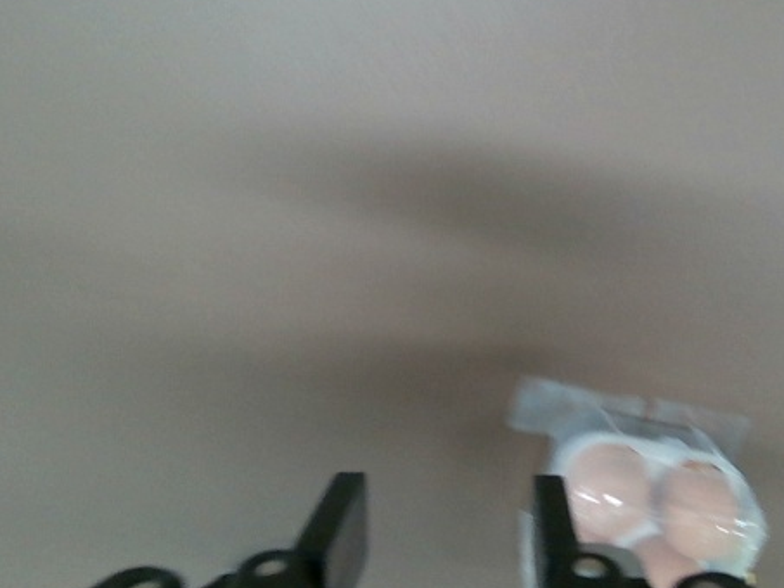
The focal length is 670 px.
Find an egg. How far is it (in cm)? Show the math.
Pixel: (606, 474)
Edges: (599, 443), (619, 540)
Size in pixels = sqrt((619 - 599)^2 + (540 - 443)^2) = 99 px
Physical size ≈ 5.2 cm
Depth = focal length * physical size / size in pixels = 670 * 5.2 / 99 = 35.2 cm
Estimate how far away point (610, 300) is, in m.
0.35
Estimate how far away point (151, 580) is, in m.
0.11
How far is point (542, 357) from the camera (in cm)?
35.2
